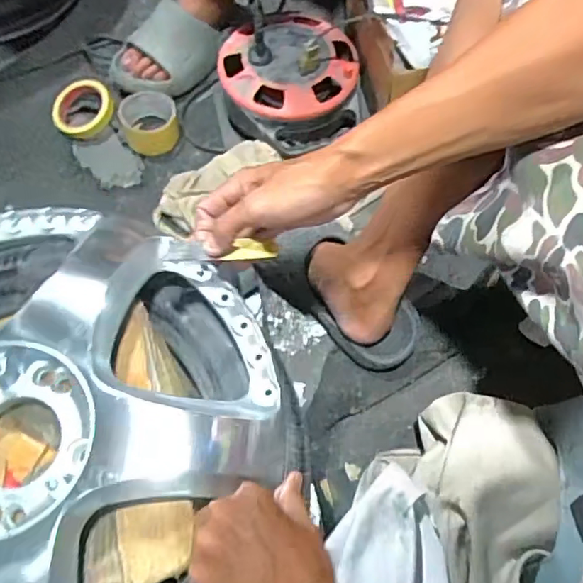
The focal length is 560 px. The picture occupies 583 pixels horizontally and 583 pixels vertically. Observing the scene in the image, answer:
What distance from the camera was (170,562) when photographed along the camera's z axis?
442 mm

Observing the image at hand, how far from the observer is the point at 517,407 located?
57.2cm

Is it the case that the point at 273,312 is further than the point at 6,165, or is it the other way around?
the point at 6,165

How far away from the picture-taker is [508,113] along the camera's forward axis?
0.370 meters

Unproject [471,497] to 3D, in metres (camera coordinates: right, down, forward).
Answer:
(0.164, 0.188, 0.508)

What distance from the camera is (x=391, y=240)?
22.81 inches

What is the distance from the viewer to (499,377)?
2.207ft

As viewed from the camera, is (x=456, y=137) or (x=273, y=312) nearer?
(x=456, y=137)

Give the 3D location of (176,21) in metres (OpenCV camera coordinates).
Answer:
(-0.178, -0.419, 0.862)

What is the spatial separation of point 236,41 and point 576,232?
2.092ft

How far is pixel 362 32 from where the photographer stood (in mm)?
788

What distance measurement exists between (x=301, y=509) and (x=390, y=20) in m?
0.596

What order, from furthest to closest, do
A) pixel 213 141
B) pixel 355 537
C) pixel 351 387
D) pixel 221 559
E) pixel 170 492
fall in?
pixel 213 141 > pixel 351 387 > pixel 355 537 > pixel 170 492 > pixel 221 559

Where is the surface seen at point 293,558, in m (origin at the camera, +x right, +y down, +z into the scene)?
(0.001, 0.166, 0.346)

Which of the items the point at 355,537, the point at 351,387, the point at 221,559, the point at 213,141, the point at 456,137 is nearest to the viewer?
the point at 221,559

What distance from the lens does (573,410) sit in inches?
22.04

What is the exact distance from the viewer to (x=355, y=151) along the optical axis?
412mm

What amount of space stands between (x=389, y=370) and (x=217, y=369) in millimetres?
235

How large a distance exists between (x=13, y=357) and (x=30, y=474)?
0.100m

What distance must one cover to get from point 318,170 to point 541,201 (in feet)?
0.530

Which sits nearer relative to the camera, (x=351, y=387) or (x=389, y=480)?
(x=389, y=480)

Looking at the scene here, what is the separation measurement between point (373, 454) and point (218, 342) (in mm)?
244

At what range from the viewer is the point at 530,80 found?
1.160ft
